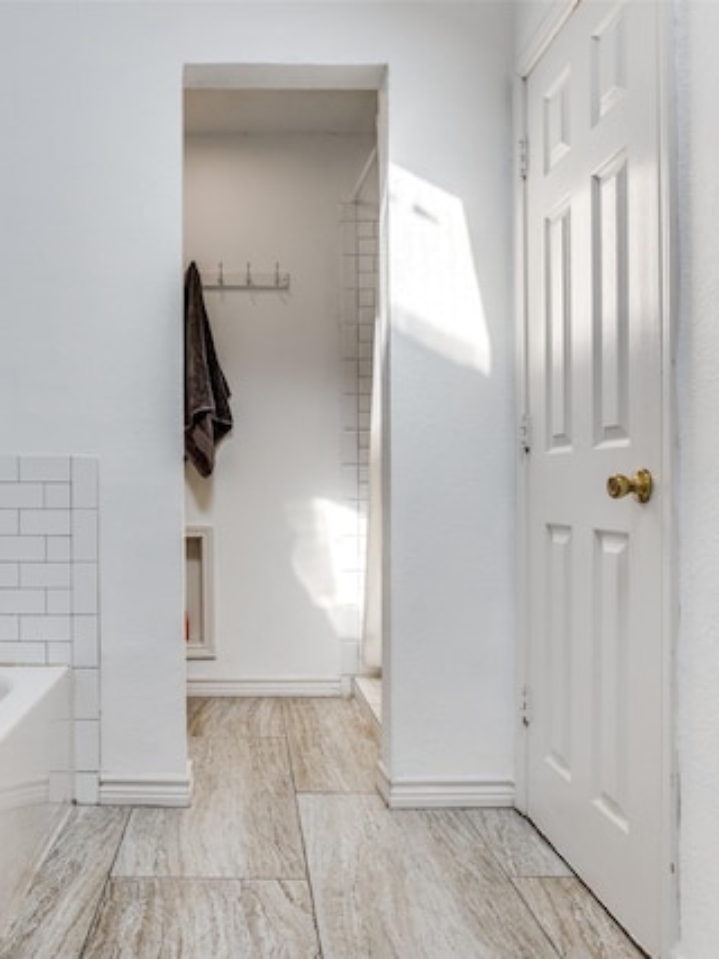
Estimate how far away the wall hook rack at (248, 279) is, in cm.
333.6
